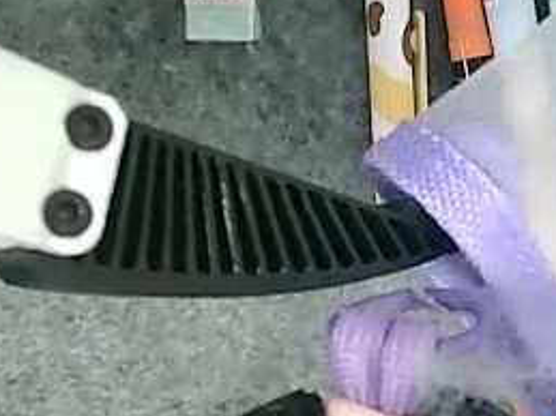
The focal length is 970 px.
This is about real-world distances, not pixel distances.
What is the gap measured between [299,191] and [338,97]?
10.8 centimetres

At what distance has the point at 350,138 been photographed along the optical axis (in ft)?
0.826

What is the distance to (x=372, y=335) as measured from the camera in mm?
122

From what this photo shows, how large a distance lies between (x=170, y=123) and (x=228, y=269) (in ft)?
0.397

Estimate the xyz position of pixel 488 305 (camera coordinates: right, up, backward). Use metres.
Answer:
(0.032, -0.015, -0.146)

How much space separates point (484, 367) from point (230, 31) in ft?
0.429

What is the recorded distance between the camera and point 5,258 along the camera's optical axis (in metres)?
0.128

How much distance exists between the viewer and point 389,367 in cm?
11.9

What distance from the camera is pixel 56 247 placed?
123mm

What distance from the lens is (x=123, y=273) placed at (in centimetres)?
13.1

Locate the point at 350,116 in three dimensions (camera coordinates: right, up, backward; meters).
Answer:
(0.019, 0.024, -0.251)

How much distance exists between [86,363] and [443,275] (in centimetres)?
13.5

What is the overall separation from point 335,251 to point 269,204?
13 mm

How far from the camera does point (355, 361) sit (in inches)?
4.82

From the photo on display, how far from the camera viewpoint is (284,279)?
14.1cm

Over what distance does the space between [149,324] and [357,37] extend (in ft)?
0.302

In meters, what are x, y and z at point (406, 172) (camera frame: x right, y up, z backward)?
(0.020, 0.006, -0.154)

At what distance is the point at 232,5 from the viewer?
0.234 meters
